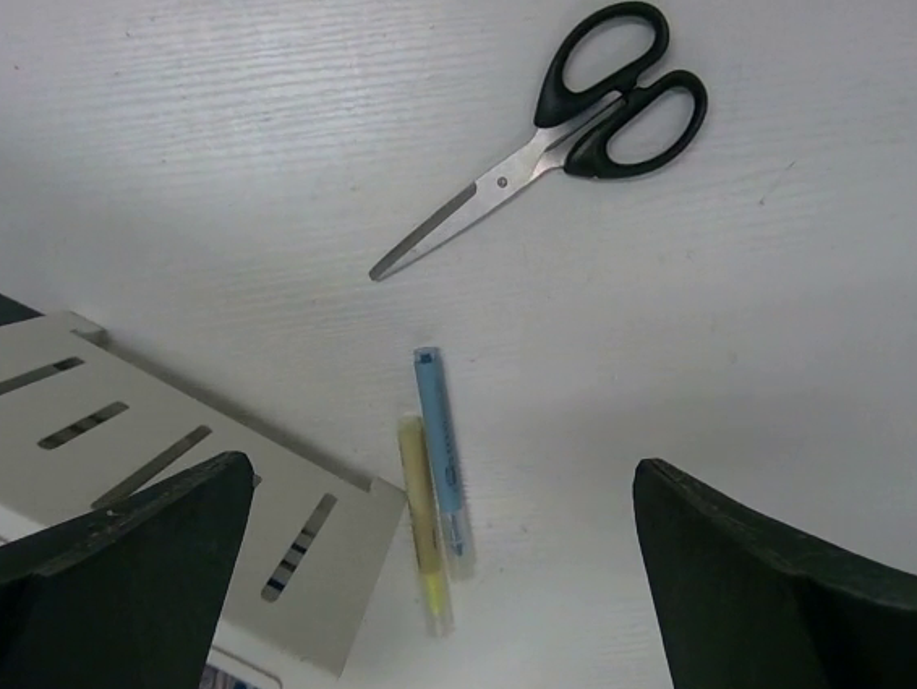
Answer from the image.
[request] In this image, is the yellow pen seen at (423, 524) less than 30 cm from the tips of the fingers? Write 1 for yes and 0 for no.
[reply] 1
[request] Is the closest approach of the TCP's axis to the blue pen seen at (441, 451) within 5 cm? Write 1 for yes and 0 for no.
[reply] 0
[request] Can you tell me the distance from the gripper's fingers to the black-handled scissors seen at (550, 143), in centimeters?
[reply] 17.3 cm, roughly.
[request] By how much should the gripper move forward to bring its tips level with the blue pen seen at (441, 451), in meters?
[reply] About 0.090 m, forward only.
